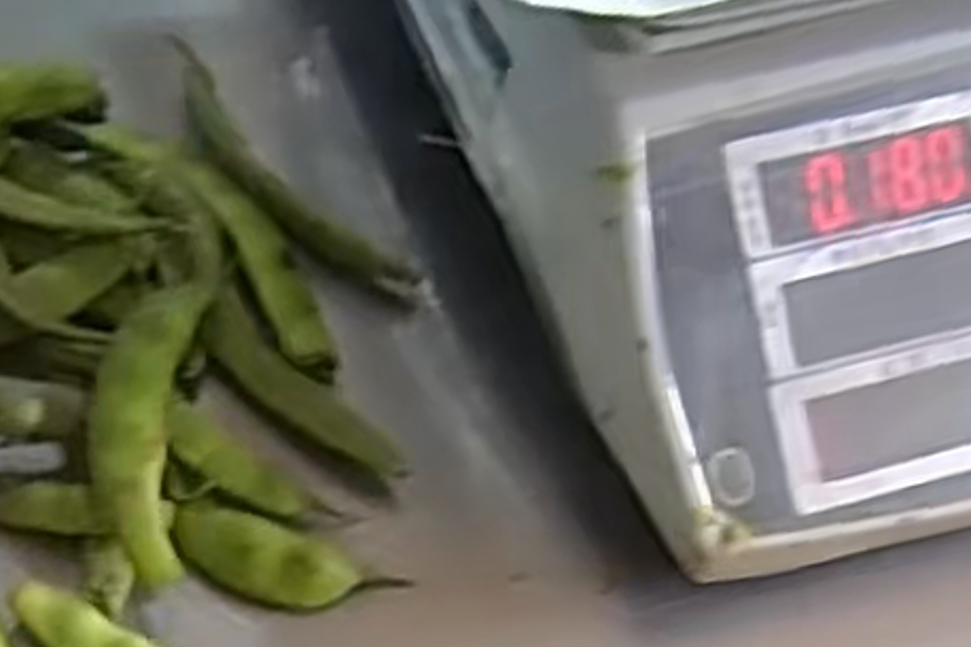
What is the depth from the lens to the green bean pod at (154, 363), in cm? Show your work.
Edges: (183, 190), (136, 580)
Physical span across the line of sight: about 11.3 cm
Span in the image = sqrt((183 - 136)^2 + (580 - 190)^2) = 393 px
Focal length: about 1490 px
Distance = focal length * physical span / span in the image = 1490 * 11.3 / 393 = 42.8 cm
